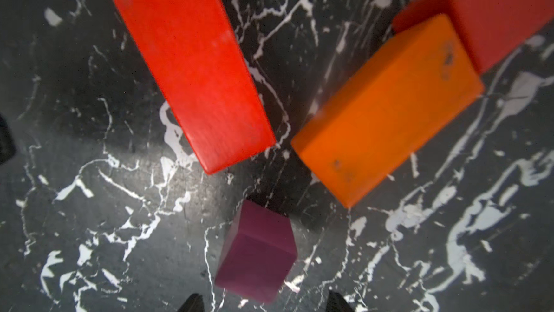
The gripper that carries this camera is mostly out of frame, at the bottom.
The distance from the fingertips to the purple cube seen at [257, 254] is 2.5 centimeters.
